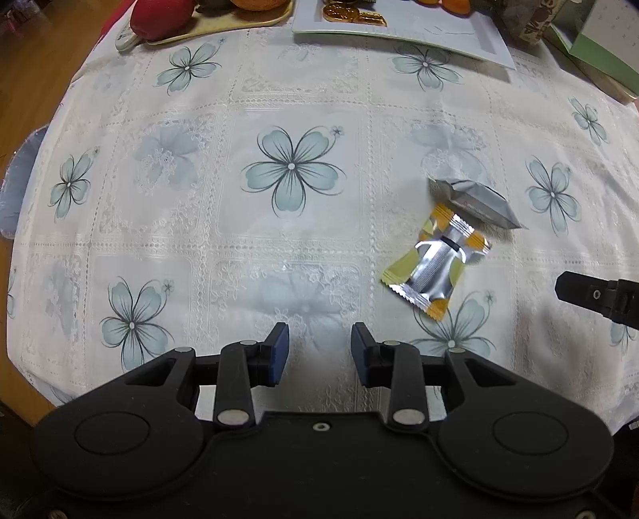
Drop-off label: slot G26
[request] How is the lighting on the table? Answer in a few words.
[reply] Bright in the middle, with soft shadows
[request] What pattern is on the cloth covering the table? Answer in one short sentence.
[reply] It has blue-green flowers printed on a pale background with lacy squares.
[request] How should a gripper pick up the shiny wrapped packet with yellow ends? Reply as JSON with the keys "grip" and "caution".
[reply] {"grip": "Close the jaws gently across the middle of the packet", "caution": "Avoid squeezing hard, as the wrapper could tear or the contents could be crushed"}
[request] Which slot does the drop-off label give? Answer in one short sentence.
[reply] The label gives slot G26.
[request] What is the depth separation between the spot at pixel [230, 373] and the spot at pixel [530, 294], the farther of the two? A rough figure will do.
[reply] 13 centimetres
[request] The flowered tablecloth seen at [291, 175] vs the grey foil packet seen at [475, 201]: how much deeper into the scene is the first? A rough figure will do.
[reply] 3 centimetres
